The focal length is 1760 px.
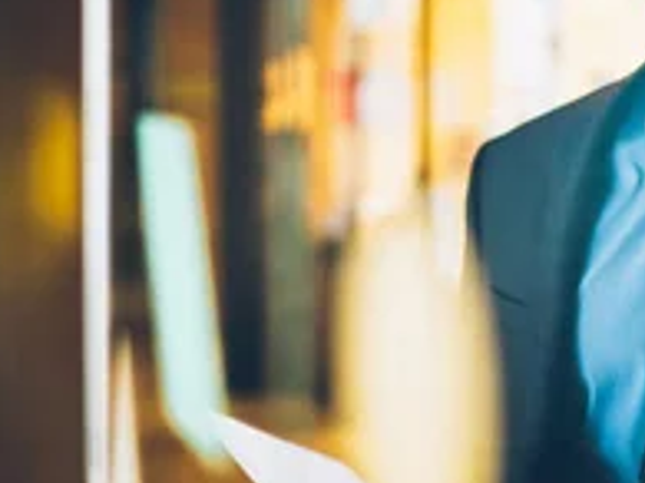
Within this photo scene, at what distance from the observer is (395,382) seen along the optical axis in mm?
4179

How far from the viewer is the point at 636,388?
5.00 ft

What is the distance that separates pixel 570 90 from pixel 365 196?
137cm

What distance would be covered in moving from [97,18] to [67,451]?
0.84m

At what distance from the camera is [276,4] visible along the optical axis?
5180mm

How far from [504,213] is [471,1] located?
7.14 ft

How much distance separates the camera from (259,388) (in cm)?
524

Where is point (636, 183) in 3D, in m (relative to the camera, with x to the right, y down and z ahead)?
(0.29, -0.05, 1.59)

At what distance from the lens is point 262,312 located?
5.18 meters

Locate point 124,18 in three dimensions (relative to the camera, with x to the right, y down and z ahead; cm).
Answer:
(-57, -64, 513)

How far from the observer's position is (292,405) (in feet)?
16.9

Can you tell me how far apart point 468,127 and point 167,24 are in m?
1.53

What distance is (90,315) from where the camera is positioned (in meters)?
3.49

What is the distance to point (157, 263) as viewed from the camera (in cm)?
534

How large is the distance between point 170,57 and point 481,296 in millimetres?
3556

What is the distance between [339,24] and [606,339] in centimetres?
303

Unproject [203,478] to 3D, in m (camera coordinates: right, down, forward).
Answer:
(-0.40, 0.81, 6.13)

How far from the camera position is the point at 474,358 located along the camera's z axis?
1593 mm
